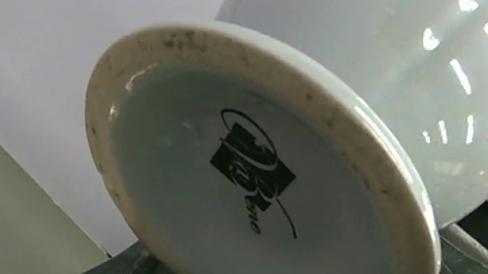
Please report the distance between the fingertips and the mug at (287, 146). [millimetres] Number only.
74

